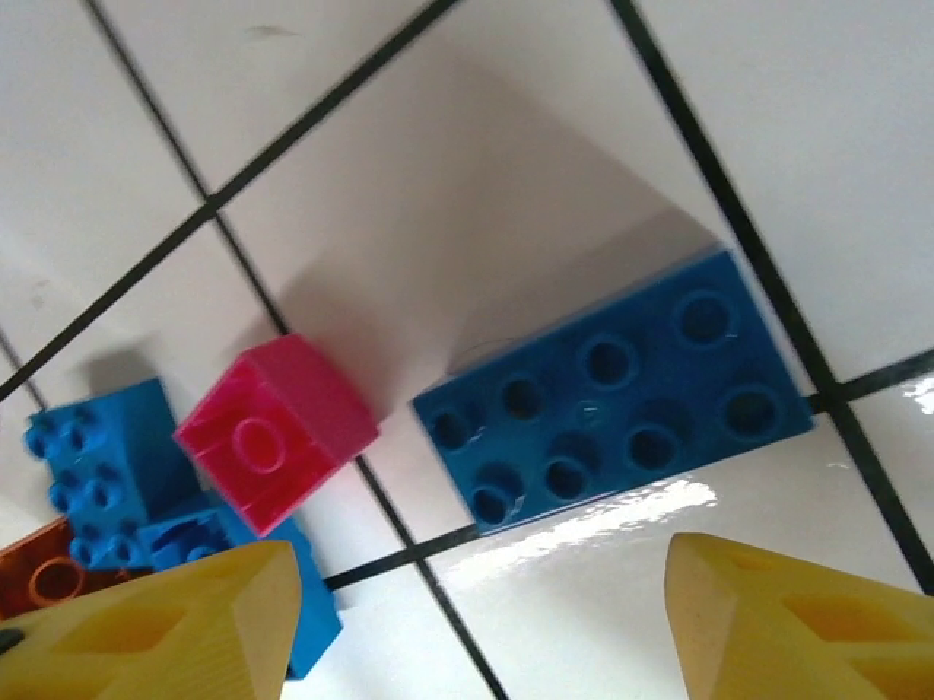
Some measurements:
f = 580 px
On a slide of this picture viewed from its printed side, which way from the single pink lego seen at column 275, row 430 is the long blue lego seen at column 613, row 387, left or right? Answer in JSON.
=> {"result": "right"}
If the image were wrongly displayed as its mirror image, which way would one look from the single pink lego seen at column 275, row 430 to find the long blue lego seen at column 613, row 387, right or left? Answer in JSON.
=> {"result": "left"}
